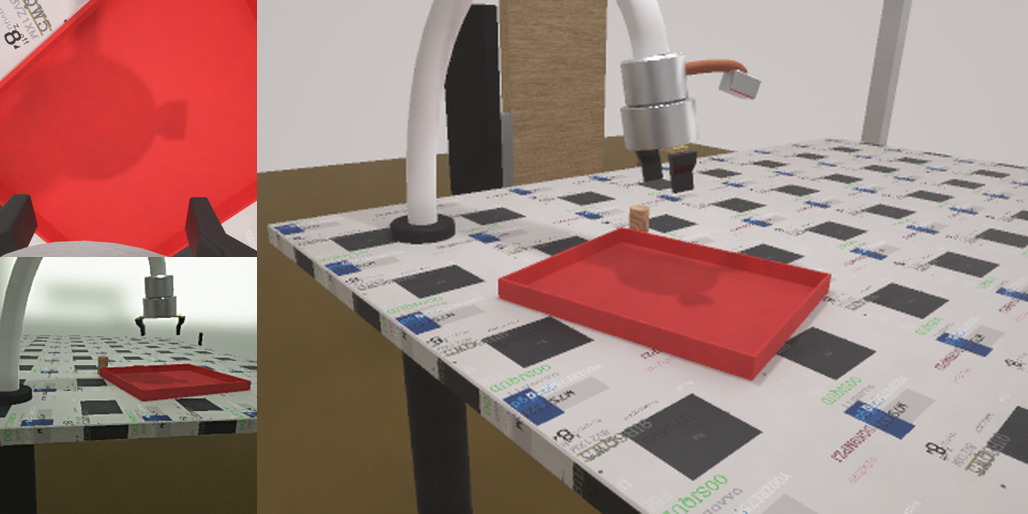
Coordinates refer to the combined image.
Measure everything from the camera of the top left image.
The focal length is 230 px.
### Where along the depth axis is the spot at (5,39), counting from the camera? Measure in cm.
~20.5 centimeters

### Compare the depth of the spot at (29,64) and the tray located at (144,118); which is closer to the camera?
The spot at (29,64)

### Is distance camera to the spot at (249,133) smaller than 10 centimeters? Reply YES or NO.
NO

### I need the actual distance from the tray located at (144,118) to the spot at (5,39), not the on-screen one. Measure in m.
~0.146 meters

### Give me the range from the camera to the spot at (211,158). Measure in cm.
~24.8 centimeters

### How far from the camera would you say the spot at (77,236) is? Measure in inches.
~10.5 inches

